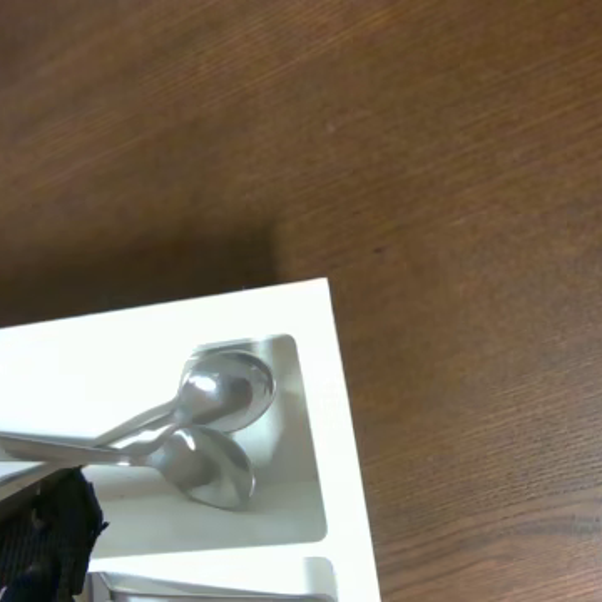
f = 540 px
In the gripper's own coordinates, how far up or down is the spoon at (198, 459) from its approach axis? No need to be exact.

12 centimetres down

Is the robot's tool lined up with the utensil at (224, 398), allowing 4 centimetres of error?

no

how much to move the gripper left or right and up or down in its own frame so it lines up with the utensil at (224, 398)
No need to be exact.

6 centimetres left and 9 centimetres down

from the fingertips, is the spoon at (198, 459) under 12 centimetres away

no

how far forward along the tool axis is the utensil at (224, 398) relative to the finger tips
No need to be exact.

~15 centimetres

